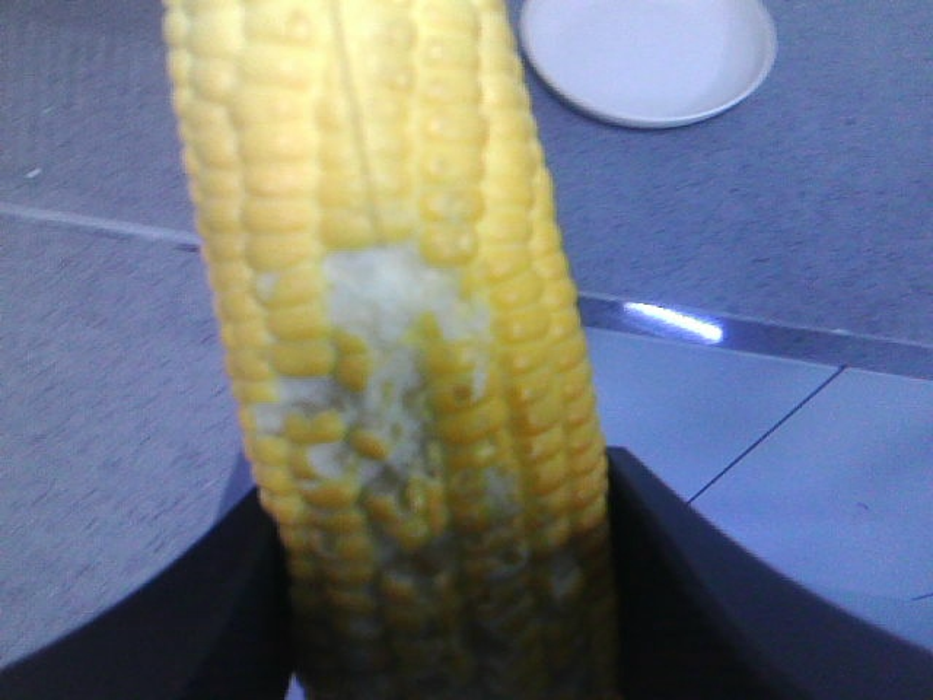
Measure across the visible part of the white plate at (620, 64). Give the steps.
True span ≈ 18.5 cm
Endpoints: (532, 64), (771, 64)
Apparent span = 771 − 532 = 239 px
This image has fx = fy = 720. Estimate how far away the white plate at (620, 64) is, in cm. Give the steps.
Distance from the camera = focal length × true span ÷ apparent span = 720 × 18.5 ÷ 239 = 55.7 cm
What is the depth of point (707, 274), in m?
0.489
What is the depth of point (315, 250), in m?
0.082
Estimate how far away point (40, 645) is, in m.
0.380
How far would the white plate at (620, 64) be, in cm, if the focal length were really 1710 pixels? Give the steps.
Distance from the camera = focal length × true span ÷ apparent span = 1710 × 18.5 ÷ 239 = 132.4 cm
